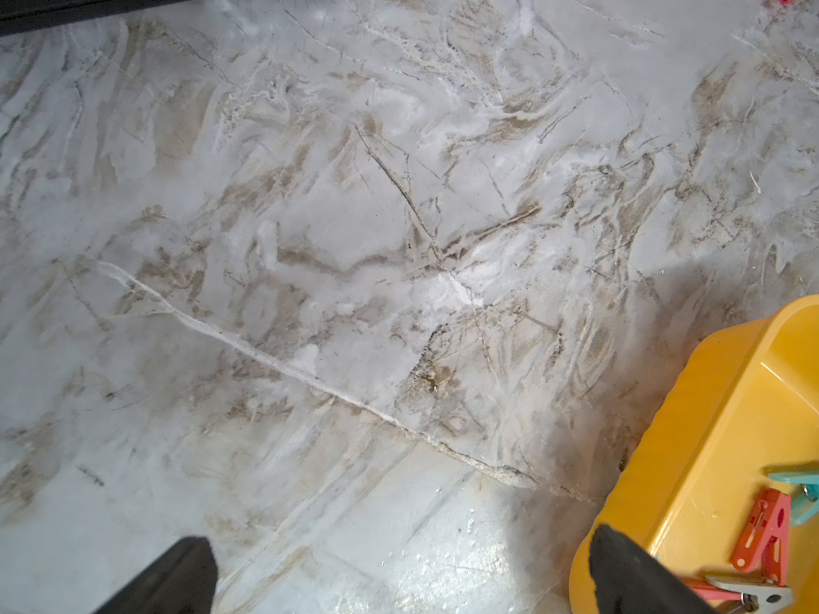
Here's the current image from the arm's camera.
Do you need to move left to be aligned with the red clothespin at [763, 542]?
No.
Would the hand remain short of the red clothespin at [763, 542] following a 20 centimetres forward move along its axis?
No.
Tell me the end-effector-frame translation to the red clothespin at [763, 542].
Right by 23.2 centimetres, down by 14.1 centimetres, forward by 10.6 centimetres.
